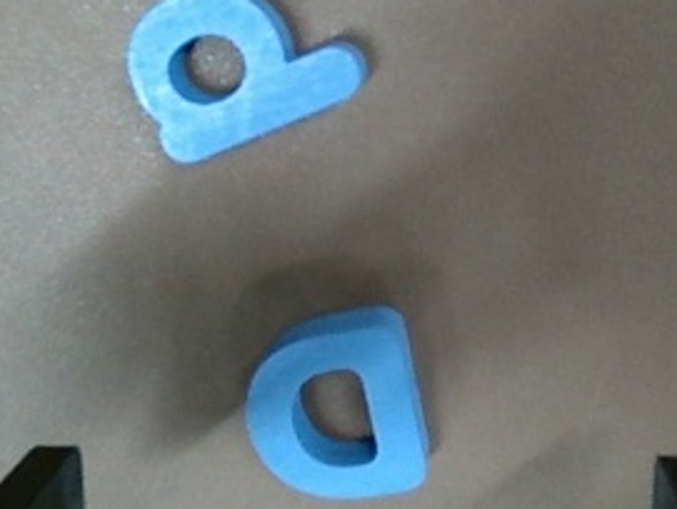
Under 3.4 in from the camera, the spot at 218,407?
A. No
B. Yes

A

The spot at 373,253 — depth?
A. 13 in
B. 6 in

B

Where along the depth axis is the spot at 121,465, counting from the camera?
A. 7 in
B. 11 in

A

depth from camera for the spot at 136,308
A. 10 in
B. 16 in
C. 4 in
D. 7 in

D

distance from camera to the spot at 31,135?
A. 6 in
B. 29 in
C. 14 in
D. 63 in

A

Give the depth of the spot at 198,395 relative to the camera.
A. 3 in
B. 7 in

B

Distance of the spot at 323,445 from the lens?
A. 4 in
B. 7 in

B

